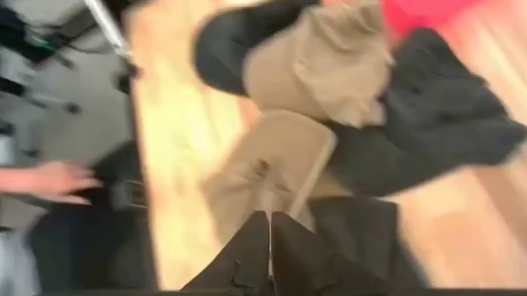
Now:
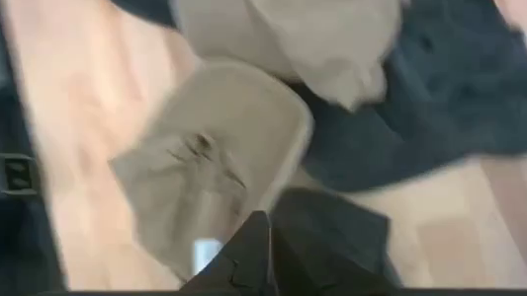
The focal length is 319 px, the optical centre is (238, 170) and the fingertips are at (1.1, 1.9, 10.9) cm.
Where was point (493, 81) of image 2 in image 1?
[463, 110]
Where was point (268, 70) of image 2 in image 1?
[308, 115]
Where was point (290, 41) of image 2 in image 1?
[317, 91]
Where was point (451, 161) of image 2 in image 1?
[448, 169]
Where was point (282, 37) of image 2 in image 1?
[312, 90]
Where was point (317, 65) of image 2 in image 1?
[335, 103]
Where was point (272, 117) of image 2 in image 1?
[307, 142]
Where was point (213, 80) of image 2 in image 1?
[269, 123]
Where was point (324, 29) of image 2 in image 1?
[337, 81]
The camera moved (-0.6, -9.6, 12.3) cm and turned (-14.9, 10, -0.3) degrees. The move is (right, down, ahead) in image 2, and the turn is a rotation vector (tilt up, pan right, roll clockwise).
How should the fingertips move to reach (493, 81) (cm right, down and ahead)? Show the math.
In image 1: (463, 110)
Lens distortion: small
Without the rotation = (463, 110) rotated by (14.9, -10, 0.3) degrees = (403, 30)
Shift in x = 403 - 493 = -90 px
Pixels from centre = 403 - 238 = 165 px
Depth = (focal length * move right - pixels from centre * move ahead) / shift = (319 * (-0.6) - 165 * 12.3) / (-90) = (-191.4 - 2029.5) / (-90) = -2220.9 / (-90) = 24.7 cm
Right of the camera ~ 20.1 cm
Down from the camera ~ -7.0 cm
From the fingertips = (right, down, depth) - fingertips = (20.1, -7.0, 24.7) - (1.1, 1.9, 10.9) = (19.0, -8.9, 13.8) cm
Between the fingers? no
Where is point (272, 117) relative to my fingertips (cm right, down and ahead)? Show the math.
In image 1: (307, 142)
Lens distortion: small
Without the rotation = (307, 142) rotated by (14.9, -10, 0.3) degrees = (253, 56)
Shift in y = 56 - 117 = -61 px
Pixels from centre = 56 - 170 = -114 px
Depth = (focal length * move down - pixels from centre * move ahead) / shift = (319 * (-9.6) - (-114) * 12.3) / (-61) = (-3062.4 - (-1402.2)) / (-61) = -1660.2 / (-61) = 27.2 cm
Right of the camera = (x - centre x) * depth / focal length = (272 - 238) * 27.2 / 319 = 2.9 cm
Down from the camera = (y - centre y) * depth / focal length = (117 - 170) * 27.2 / 319 = -4.5 cm
From the fingertips = (right, down, depth) - fingertips = (2.9, -4.5, 27.2) - (1.1, 1.9, 10.9) = (1.8, -6.4, 16.3) cm
Between the fingers? no
